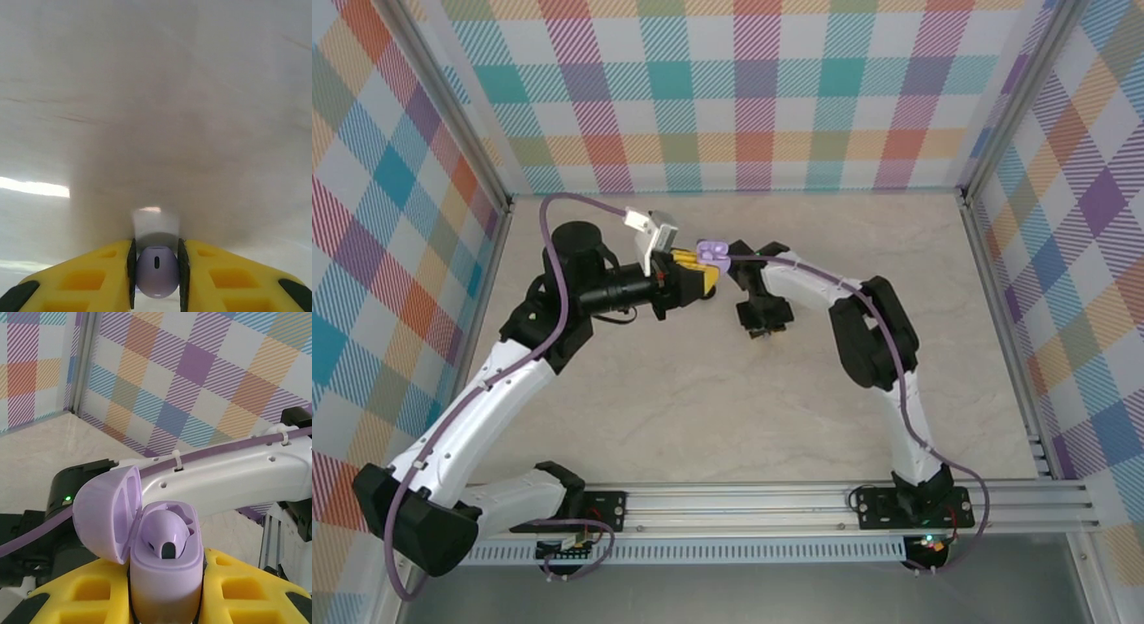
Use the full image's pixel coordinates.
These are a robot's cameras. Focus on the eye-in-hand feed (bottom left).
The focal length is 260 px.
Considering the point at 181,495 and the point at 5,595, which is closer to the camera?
the point at 181,495

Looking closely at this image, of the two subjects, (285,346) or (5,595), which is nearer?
(5,595)

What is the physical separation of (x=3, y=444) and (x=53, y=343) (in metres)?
0.303

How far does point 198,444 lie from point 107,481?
725 millimetres

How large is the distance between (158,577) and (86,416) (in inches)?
36.46

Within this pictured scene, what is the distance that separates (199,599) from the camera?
7.2 cm

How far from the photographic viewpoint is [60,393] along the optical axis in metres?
0.830

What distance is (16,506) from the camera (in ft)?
1.679

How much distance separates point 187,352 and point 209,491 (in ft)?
1.919

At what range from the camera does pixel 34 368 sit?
68.2 cm

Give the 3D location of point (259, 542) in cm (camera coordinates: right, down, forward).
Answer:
(27.6, 20.0, 66.5)

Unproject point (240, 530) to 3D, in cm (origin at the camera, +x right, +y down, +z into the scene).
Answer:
(22.8, 16.8, 68.0)

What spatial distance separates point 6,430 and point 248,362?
662 mm

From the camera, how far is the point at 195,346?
67.4 centimetres

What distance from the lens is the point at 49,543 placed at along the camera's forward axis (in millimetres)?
206

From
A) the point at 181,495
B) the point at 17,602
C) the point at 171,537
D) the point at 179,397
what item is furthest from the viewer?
the point at 179,397

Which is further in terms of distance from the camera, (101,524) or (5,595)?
(5,595)

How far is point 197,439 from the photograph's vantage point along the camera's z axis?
2.567 feet

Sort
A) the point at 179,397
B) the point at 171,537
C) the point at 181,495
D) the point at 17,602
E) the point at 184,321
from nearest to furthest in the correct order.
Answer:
1. the point at 171,537
2. the point at 181,495
3. the point at 17,602
4. the point at 184,321
5. the point at 179,397

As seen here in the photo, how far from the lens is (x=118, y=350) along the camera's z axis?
2.533ft

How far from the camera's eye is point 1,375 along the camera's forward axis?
24.07 inches

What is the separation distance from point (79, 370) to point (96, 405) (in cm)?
12.4

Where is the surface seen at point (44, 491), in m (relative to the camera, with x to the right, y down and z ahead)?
(-0.243, 0.051, 0.565)
